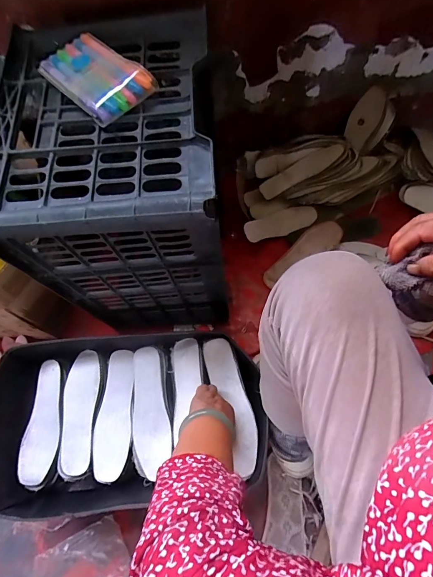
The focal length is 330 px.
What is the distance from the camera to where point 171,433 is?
1.901 ft

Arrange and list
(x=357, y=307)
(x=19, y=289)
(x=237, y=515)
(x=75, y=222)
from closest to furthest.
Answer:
(x=237, y=515)
(x=357, y=307)
(x=75, y=222)
(x=19, y=289)

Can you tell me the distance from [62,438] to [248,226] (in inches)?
23.36

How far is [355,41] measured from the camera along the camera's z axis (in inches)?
26.27

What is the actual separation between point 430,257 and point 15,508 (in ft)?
2.281

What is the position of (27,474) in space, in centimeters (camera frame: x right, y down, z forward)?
(-34.7, 34.1, 59.0)

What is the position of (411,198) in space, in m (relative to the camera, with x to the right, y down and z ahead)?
(0.484, -0.223, 0.812)

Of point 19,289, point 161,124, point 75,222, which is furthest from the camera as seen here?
point 19,289

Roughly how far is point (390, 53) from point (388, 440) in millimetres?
789

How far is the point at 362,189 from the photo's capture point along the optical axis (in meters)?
0.823

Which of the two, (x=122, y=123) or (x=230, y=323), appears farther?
(x=230, y=323)

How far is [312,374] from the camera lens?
0.326 meters

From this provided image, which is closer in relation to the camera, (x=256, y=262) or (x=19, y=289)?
(x=19, y=289)

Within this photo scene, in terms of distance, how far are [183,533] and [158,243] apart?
11.99 inches

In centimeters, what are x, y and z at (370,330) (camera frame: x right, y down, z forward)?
(14.7, 4.0, 31.0)

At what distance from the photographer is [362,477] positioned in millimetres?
286

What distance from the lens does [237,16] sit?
598 millimetres

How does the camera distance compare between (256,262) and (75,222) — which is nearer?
(75,222)

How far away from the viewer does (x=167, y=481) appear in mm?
316

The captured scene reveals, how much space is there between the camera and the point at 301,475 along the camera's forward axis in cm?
63.0

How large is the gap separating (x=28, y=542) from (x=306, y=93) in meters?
1.134

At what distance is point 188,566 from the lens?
0.677 feet

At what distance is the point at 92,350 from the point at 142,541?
1.518 feet
